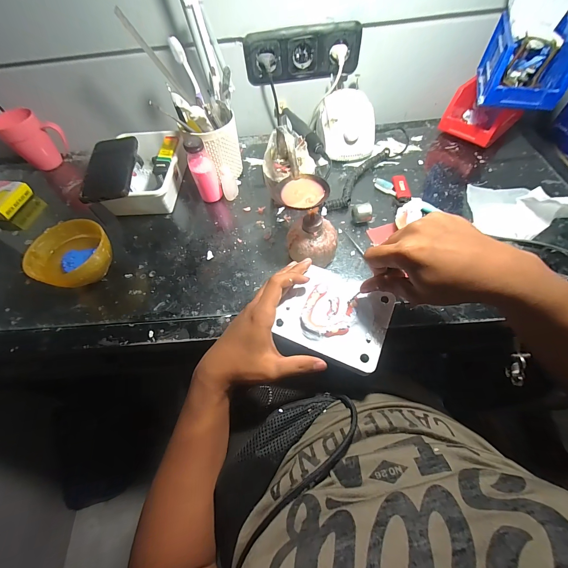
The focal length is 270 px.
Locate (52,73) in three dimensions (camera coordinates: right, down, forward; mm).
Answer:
(-446, -406, 513)

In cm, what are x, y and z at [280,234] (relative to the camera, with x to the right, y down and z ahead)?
(-0.6, -8.5, 45.6)

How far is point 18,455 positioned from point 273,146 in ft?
3.38

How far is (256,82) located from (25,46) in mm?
478

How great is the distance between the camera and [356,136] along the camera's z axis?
509 mm

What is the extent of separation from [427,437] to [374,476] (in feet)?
0.24

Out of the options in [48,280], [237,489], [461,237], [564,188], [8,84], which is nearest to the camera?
[461,237]

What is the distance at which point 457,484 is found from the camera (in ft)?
0.75

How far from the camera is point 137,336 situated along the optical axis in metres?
0.37

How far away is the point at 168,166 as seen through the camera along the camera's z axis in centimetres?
46.7

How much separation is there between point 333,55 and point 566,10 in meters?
0.36

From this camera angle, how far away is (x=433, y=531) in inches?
7.94

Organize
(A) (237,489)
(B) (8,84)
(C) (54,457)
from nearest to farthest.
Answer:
1. (A) (237,489)
2. (B) (8,84)
3. (C) (54,457)

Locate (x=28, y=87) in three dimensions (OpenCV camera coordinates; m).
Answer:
(-0.508, -0.391, 0.530)

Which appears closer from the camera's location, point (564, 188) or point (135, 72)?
point (564, 188)

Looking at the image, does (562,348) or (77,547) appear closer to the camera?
(562,348)

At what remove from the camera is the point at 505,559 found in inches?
6.88

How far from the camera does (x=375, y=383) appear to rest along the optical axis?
1.278 ft

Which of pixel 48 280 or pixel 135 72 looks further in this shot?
pixel 135 72

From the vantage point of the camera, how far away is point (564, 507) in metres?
0.20

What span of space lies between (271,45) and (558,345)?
0.62m

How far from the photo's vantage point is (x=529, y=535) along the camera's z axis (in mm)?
182

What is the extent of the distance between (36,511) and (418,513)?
1.08 m
